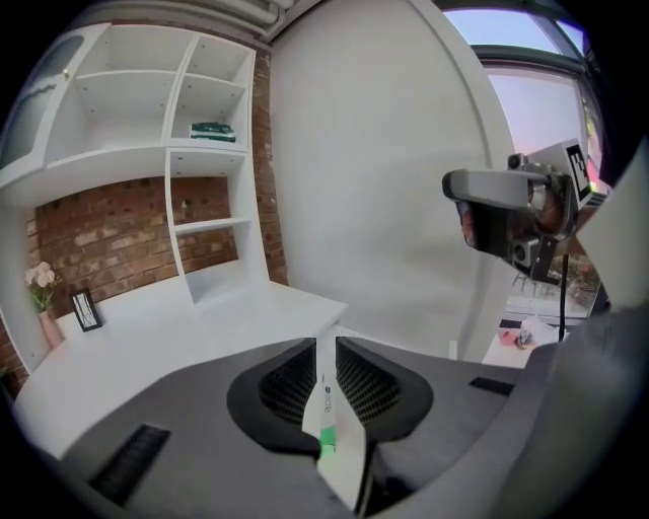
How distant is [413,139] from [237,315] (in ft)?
2.60

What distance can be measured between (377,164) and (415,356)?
64.3 centimetres

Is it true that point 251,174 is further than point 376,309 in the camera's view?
No

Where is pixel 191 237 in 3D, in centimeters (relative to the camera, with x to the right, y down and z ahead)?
(-64.0, -10.0, 59.5)

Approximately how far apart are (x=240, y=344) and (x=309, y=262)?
2.147 feet

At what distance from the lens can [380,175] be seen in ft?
1.74

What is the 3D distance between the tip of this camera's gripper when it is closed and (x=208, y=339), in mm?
334

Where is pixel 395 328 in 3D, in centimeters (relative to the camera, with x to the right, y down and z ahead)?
(33.4, 33.1, 64.4)

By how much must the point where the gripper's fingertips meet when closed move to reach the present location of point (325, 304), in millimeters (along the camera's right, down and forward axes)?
(-7, 67, 278)

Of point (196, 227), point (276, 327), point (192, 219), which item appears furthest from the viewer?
point (192, 219)

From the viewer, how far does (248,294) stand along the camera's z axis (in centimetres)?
47.6

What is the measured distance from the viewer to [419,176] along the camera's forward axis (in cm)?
44.8

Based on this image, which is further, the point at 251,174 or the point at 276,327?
the point at 251,174

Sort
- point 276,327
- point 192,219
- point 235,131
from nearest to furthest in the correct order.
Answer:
point 276,327, point 235,131, point 192,219

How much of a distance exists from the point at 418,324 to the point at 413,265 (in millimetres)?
272

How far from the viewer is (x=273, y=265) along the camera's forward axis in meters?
0.98

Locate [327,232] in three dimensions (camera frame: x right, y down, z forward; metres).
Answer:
(0.012, -0.131, 0.762)

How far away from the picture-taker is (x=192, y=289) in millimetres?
519

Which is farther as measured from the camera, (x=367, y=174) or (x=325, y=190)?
(x=325, y=190)

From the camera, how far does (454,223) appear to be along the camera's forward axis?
1.365 ft

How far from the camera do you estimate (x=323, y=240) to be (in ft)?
2.59

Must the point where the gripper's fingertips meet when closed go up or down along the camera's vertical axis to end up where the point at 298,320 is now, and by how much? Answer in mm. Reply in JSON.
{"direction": "down", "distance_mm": 89}

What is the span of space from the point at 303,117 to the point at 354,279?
920mm

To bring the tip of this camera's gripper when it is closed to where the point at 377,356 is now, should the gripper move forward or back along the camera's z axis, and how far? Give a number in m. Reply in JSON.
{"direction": "back", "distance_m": 0.042}

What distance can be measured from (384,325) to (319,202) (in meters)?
0.69

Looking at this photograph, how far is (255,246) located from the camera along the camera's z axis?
576mm

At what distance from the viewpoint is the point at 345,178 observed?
2.057ft
